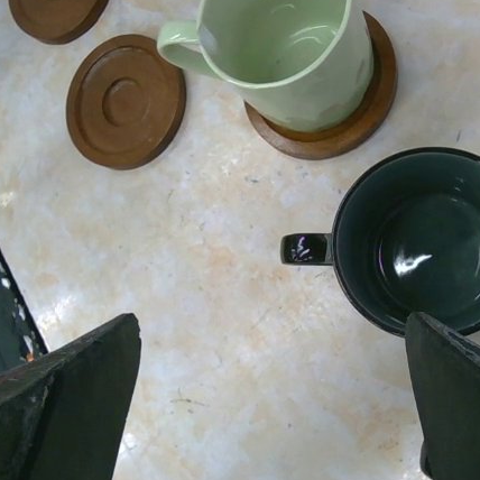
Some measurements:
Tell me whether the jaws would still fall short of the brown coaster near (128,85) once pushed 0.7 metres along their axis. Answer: No.
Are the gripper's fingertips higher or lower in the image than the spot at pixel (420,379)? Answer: Higher.
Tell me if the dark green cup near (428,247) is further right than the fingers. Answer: Yes.
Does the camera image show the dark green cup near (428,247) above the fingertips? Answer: Yes.
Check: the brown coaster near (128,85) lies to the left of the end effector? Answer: Yes.
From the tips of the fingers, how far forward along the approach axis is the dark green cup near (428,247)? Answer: About 116 millimetres.
